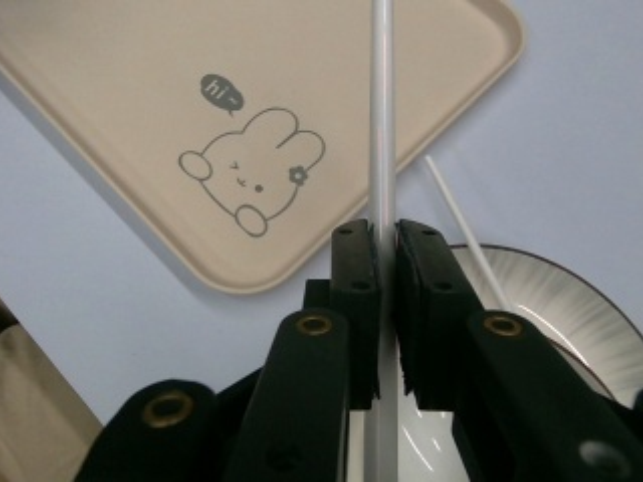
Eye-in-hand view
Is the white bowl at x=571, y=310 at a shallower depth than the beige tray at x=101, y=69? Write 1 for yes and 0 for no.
1
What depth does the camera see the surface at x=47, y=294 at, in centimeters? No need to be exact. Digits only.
23
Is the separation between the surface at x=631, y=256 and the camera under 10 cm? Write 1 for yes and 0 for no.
0
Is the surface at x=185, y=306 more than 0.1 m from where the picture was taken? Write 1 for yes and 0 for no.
1
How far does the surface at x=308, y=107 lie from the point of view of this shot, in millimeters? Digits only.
267
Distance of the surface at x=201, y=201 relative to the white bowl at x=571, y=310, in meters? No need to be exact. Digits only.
0.20
